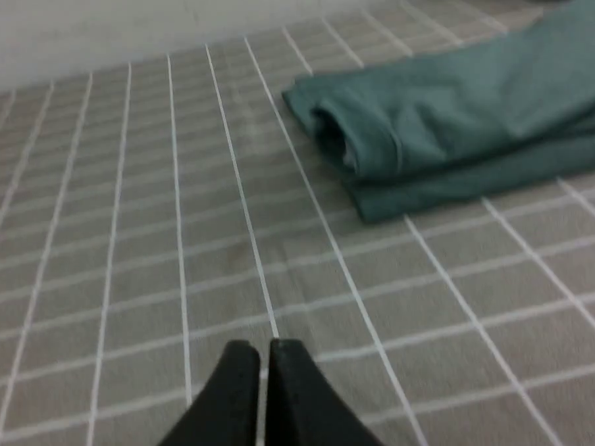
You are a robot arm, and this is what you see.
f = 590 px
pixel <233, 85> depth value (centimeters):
55
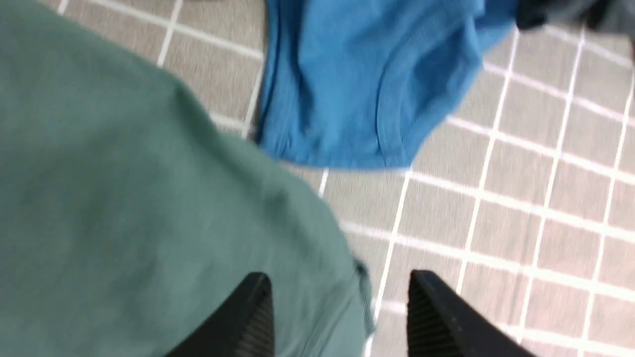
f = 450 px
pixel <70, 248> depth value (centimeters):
21
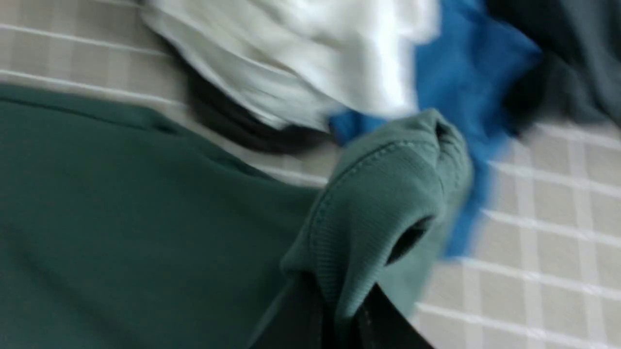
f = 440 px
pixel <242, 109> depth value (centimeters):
33
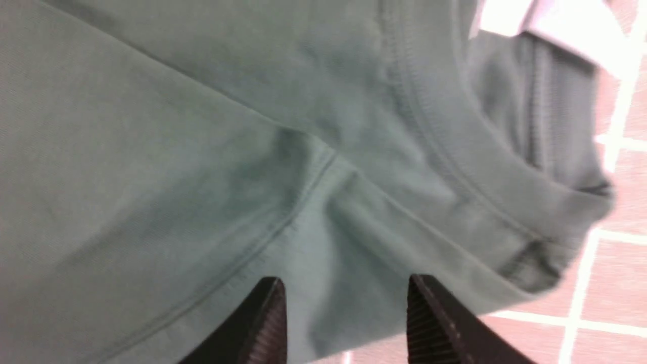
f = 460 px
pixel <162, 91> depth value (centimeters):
18
